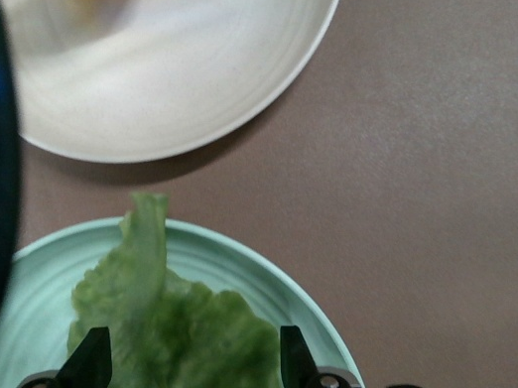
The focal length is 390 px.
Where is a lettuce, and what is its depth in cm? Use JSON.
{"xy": [196, 358], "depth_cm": 15.8}
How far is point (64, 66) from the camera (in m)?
0.189
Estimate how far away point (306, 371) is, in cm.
11.8
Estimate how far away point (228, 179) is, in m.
0.184
